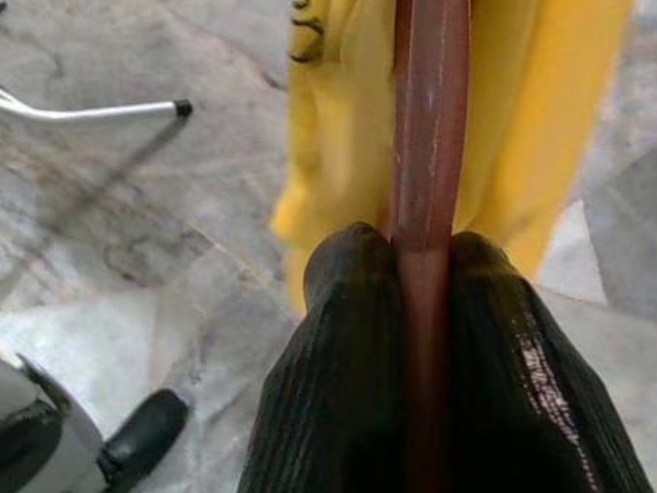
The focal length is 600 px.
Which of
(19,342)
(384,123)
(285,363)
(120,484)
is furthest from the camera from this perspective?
(19,342)

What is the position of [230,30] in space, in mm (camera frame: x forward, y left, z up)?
(1080, 176, 393)

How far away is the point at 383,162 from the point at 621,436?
0.065 m

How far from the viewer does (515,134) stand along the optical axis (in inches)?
4.33

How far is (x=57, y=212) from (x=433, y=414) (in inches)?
39.20

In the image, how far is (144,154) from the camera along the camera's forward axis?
3.241 ft

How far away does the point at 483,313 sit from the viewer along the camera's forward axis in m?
0.070

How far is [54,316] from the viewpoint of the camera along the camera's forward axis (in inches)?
34.74

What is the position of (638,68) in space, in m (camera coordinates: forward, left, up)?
(0.949, -0.518, 0.298)

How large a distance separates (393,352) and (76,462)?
1.754 feet

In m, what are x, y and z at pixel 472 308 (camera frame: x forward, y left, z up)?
(0.071, -0.017, -0.007)

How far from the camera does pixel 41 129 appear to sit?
104.0 cm

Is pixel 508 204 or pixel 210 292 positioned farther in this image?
pixel 210 292

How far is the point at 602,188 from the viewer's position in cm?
86.7

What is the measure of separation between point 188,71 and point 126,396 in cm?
55.9

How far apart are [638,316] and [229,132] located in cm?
67.8

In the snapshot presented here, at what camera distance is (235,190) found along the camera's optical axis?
934 mm

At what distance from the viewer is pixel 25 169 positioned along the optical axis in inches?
39.70

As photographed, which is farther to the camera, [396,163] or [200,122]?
[200,122]

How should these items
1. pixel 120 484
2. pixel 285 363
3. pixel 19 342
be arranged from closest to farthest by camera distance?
1. pixel 285 363
2. pixel 120 484
3. pixel 19 342

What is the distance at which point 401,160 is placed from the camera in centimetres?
8.3

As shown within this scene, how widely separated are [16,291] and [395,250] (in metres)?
0.951
